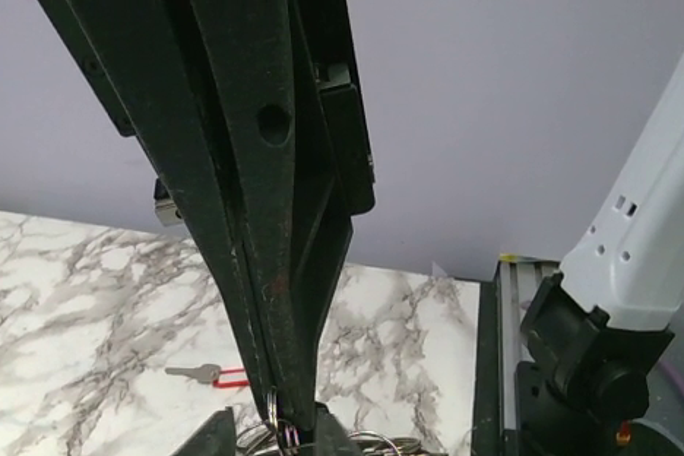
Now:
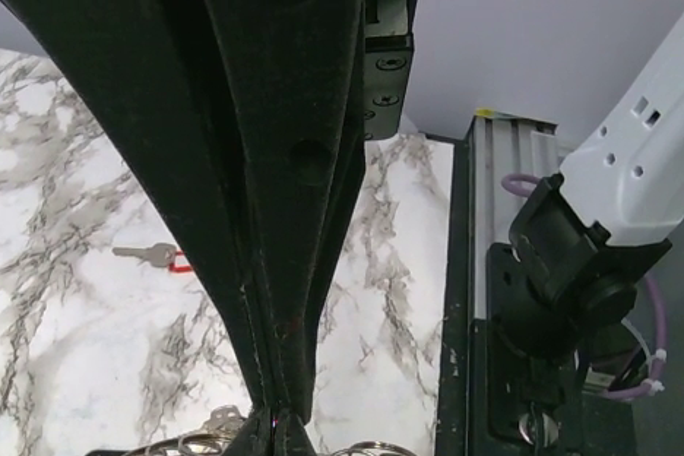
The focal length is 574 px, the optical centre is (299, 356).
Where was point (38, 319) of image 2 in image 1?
[93, 425]
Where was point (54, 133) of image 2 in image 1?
[128, 282]
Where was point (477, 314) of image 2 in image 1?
[506, 425]
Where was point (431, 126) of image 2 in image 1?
[460, 271]
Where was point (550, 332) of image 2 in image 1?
[576, 432]
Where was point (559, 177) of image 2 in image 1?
[559, 275]
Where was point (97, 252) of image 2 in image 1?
[151, 371]
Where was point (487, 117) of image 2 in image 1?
[511, 261]
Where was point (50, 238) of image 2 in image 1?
[113, 361]
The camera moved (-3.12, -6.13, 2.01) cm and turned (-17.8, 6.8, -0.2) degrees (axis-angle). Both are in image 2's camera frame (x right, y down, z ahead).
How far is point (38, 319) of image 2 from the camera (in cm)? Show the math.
Same point in image 1: (93, 425)
Lens distortion: small
Corrected for the turn = (93, 425) rotated by (17.8, -6.8, 0.2) degrees = (9, 243)
Shift in y = 243 - 319 = -76 px
Pixels from centre = 243 - 356 = -113 px
Depth = (focal length * move down - pixels from centre * move ahead) / shift = (574 * (-6.13) - (-113) * 2.01) / (-76) = (-3518.62 - (-227.13)) / (-76) = -3291.49 / (-76) = 43.3 cm
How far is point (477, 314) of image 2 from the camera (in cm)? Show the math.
Same point in image 1: (506, 425)
Lens distortion: small
Corrected for the turn = (506, 425) rotated by (17.8, -6.8, 0.2) degrees = (433, 246)
Shift in y = 246 - 314 = -68 px
Pixels from centre = 246 - 356 = -110 px
Depth = (focal length * move down - pixels from centre * move ahead) / shift = (574 * (-6.13) - (-110) * 2.01) / (-68) = (-3518.62 - (-221.1)) / (-68) = -3297.52 / (-68) = 48.5 cm
